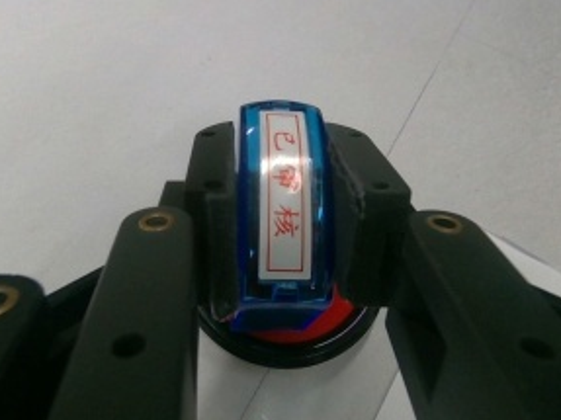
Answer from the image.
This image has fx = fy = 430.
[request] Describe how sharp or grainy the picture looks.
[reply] Slightly soft and grainy
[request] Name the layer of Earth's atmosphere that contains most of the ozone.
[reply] The stratosphere
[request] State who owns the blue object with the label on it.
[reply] Can't tell from the photo
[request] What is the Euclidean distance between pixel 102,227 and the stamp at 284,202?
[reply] Roughly 3.2 in.
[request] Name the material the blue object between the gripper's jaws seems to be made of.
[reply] Shiny plastic
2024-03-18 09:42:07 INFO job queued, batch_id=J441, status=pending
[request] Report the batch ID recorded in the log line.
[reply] The batch ID is J441.
